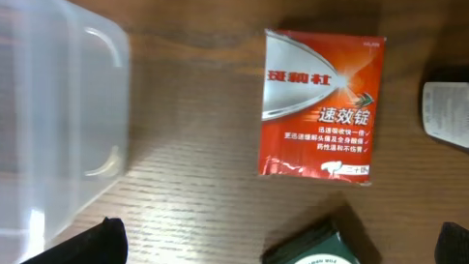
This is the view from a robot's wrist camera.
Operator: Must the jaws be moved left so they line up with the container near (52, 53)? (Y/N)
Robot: Y
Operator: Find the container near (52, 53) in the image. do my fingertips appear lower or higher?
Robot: lower
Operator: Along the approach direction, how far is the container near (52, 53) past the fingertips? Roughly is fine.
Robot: 14 centimeters
